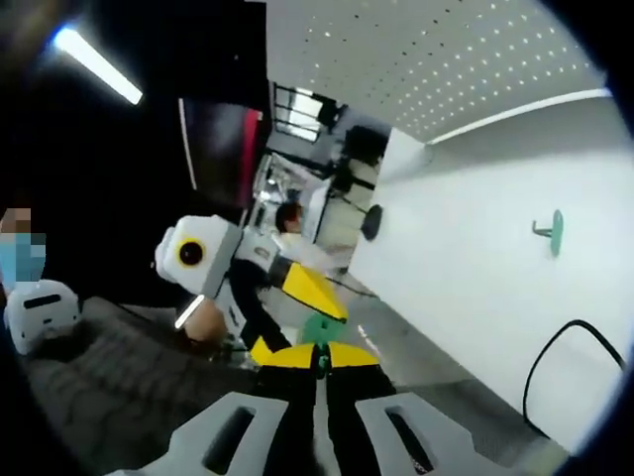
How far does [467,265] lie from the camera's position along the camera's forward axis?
237mm

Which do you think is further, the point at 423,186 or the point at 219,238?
the point at 423,186

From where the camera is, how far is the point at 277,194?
4.875 meters

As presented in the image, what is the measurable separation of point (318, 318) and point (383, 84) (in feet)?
1.152

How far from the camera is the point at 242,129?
61.9 centimetres

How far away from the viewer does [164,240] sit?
0.594ft

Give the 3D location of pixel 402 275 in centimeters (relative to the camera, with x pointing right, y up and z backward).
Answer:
(15.7, -5.7, -37.9)

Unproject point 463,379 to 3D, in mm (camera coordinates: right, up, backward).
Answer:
(173, -162, -172)

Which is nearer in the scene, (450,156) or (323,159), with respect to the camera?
(450,156)

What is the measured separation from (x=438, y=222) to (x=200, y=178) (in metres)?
1.000

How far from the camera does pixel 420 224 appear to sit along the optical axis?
1.209 feet

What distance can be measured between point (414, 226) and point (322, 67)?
34.2cm

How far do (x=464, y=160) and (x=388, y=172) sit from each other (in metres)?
0.300

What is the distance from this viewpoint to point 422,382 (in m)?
0.231

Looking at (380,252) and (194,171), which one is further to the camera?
(194,171)

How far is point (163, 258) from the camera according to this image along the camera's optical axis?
0.547 feet

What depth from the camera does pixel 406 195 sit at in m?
0.442

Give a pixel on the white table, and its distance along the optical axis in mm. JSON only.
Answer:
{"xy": [475, 268], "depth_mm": 220}
